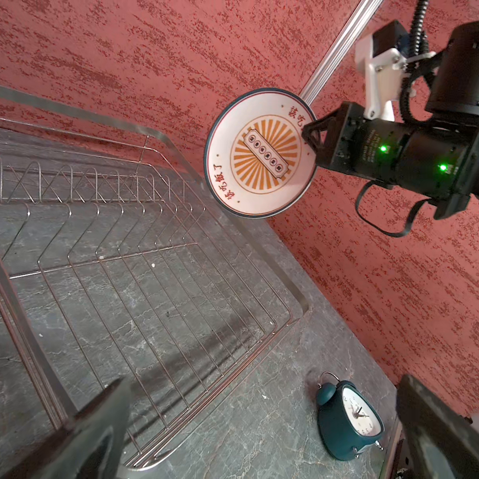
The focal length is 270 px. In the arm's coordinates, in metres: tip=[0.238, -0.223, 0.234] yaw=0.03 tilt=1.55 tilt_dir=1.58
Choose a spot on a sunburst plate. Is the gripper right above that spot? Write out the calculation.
Sunburst plate: at (259, 152)
Going straight down, the gripper lands: below the image
Gap right in the image ≈ 0.000 m
Gap up in the image ≈ 0.355 m
Image right, in the arm's axes = (cos(yaw), sin(yaw)) = (cos(0.03), sin(0.03)) = (1.000, 0.030)
Image up, in the arm's axes = (-sin(yaw), cos(yaw)) = (-0.030, 1.000)
Move = gap right × image right + gap up × image up = 0.000 × (1.000, 0.030) + 0.355 × (-0.030, 1.000) = (-0.011, 0.355) m
Target = tip + move = (0.238, -0.223) + (-0.011, 0.355) = (0.227, 0.132) m
Distance to move = √((-0.011)² + 0.355²) = 0.355 m
Lined up (within 0.02 m)? 0.355 ≥ 0.02, so no
